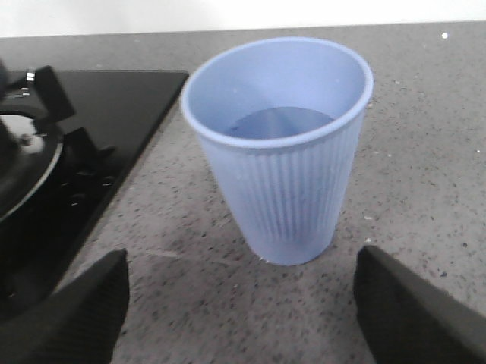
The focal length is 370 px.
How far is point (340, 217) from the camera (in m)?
0.237
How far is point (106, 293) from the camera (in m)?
0.091
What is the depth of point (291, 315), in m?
0.198
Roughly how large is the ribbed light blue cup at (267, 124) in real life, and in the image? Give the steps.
Real size ≈ 10.2 cm
Opposite edges: (240, 228), (291, 37)
Size in the image = √((291 - 240)² + (228 - 37)²) = 198 px
